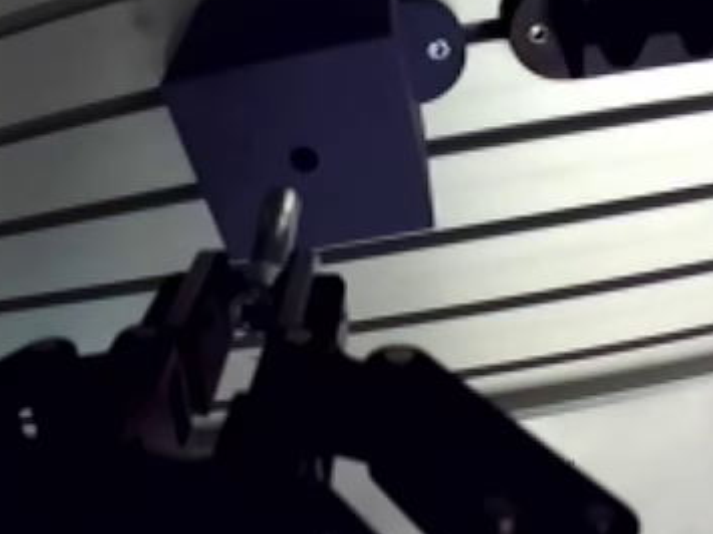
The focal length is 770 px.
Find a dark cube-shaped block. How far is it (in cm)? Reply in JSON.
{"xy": [288, 93], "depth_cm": 23.3}
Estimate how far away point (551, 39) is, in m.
0.289
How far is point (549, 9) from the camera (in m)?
0.281
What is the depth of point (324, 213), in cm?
26.0
